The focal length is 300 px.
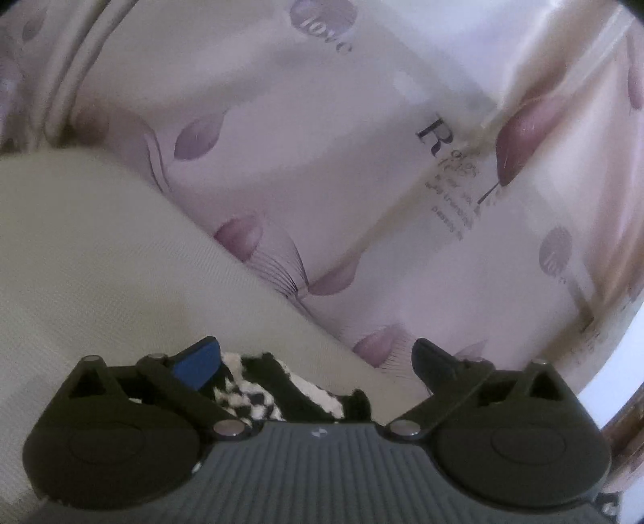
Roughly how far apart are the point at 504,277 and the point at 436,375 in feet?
1.113

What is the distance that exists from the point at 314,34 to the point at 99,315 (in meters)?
0.353

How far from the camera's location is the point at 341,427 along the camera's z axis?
61mm

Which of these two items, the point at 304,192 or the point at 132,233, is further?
the point at 304,192

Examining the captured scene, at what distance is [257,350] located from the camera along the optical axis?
0.866 feet

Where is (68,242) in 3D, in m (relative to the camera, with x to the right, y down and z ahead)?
(-0.198, -0.020, 0.179)

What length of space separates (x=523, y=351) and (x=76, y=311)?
0.585m

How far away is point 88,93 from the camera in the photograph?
10.56 inches

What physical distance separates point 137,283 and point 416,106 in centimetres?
33.9

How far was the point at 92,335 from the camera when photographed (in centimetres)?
14.9

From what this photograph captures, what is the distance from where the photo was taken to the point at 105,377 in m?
0.070

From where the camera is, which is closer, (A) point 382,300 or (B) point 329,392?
(B) point 329,392

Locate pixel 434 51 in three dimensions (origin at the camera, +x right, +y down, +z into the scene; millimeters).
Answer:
(140, -257, 270)

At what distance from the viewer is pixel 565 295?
36.9 centimetres

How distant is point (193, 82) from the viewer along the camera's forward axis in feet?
0.967

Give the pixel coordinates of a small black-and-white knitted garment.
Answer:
[281,391]

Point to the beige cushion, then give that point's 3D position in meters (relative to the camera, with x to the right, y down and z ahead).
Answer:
(100, 262), at (-0.173, -0.004, 0.195)

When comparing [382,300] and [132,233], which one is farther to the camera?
[382,300]

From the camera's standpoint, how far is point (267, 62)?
0.289 m
